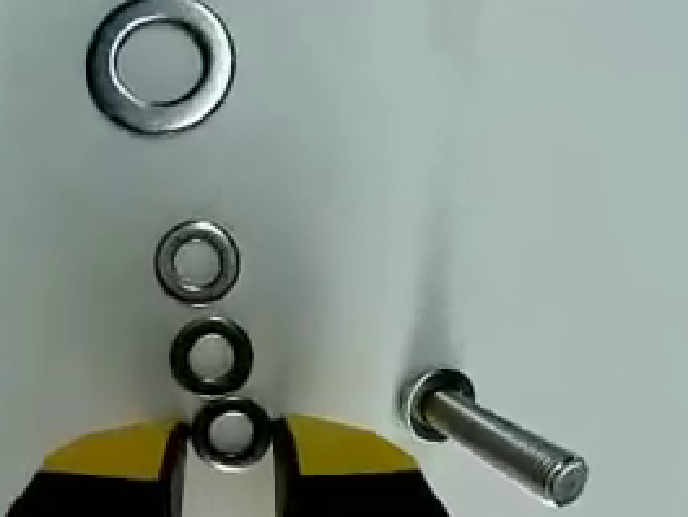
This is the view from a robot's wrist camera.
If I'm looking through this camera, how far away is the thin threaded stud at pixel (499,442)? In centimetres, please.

10.1 cm.

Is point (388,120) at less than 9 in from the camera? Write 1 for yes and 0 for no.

1

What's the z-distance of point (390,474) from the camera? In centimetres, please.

9.5 cm.

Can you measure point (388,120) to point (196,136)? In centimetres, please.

4.8 cm.

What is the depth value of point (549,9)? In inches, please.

5.9 in.

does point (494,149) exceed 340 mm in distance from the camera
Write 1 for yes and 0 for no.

0

